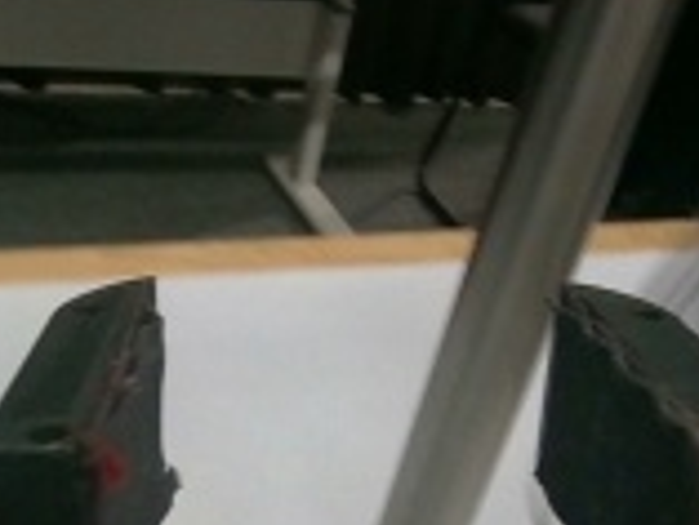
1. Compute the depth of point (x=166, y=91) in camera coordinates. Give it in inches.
About 87.4 inches.
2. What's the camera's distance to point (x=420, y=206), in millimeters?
About 2043 millimeters.
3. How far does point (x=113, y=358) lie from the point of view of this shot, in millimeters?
About 87 millimeters.
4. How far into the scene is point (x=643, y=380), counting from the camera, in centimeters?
About 8.5 centimeters.
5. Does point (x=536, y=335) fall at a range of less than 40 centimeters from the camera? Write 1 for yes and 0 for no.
1
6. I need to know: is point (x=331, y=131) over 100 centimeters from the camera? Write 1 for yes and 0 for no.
1
